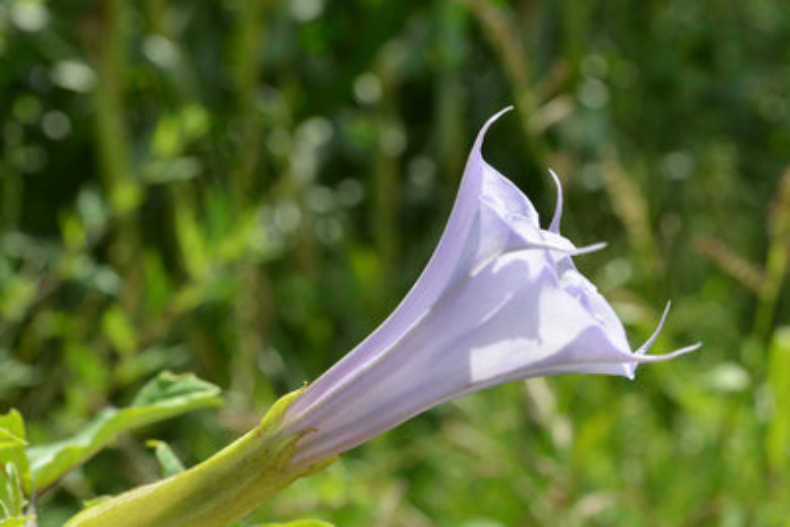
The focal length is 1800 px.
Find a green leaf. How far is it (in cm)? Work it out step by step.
Location: (120, 421)
Edge pixels: (32, 468), (213, 384)
Size in the image = √((213 − 32)² + (468 − 384)²) = 200 px
Actual size ≈ 3.0 cm
Distance from the camera = focal length × actual size ÷ size in the image = 1800 × 3.0 ÷ 200 = 27.0 cm
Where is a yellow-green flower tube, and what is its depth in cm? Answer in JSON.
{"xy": [173, 510], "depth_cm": 24.2}
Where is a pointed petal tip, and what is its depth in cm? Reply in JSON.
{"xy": [653, 339], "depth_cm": 24.2}
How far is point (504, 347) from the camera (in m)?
0.236
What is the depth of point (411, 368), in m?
0.241
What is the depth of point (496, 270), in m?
0.238
